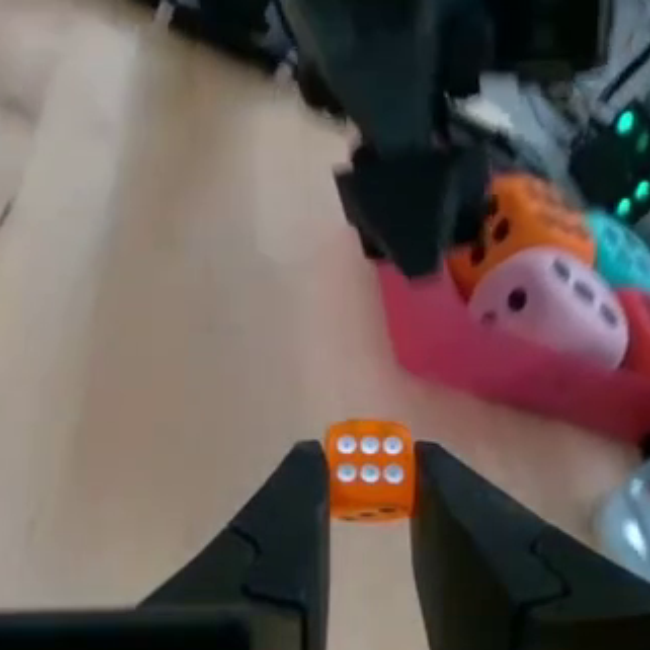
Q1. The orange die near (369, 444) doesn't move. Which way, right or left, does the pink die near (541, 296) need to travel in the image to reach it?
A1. left

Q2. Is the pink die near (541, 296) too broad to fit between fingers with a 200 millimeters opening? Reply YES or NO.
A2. NO.

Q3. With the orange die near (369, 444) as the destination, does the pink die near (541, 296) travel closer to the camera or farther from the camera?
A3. closer

